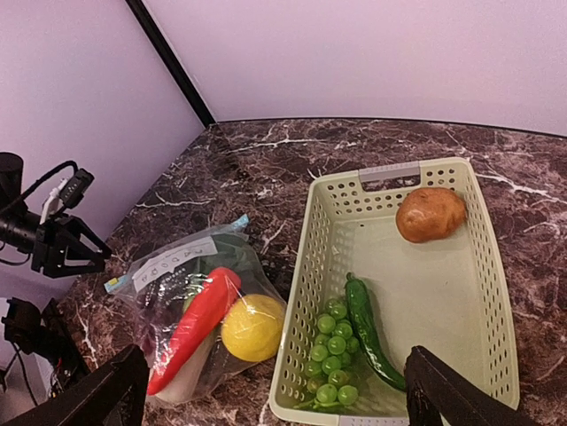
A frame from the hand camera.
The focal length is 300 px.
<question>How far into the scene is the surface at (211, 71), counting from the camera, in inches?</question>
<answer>30.7</answer>
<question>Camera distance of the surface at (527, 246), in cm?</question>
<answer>28.9</answer>
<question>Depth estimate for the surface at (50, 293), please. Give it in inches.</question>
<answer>25.1</answer>
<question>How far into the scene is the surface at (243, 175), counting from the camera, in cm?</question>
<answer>63.7</answer>
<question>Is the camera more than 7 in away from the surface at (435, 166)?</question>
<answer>yep</answer>
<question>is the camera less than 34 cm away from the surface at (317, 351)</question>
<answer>yep</answer>
